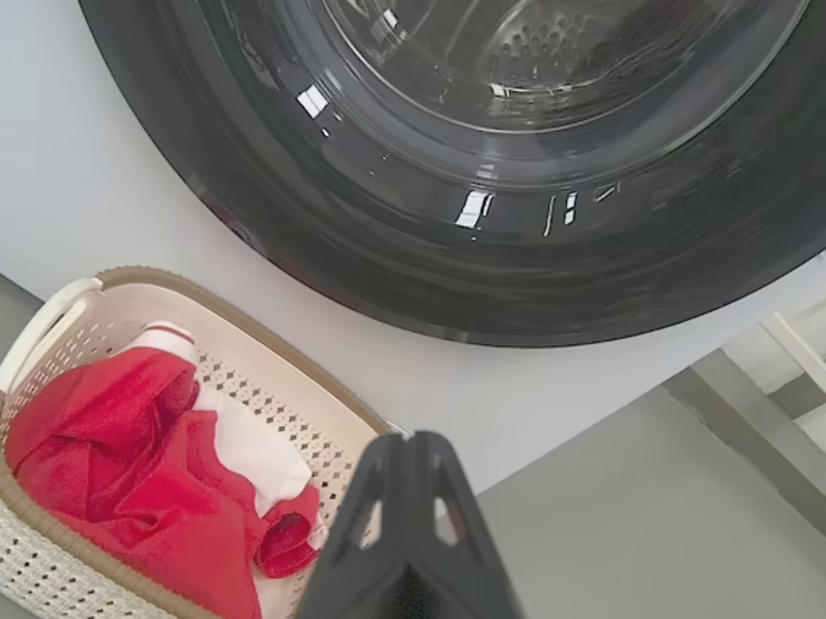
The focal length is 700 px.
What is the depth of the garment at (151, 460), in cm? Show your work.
Real span ≈ 17.6 cm
Opposite edges: (68, 371), (253, 569)
Span in pixels = sqrt((253 - 68)^2 + (569 - 371)^2) = 271 px
Distance = focal length * real span / span in pixels = 700 * 17.6 / 271 = 45.5 cm
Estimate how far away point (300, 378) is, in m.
0.561
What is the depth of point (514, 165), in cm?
45.4
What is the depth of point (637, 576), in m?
0.969
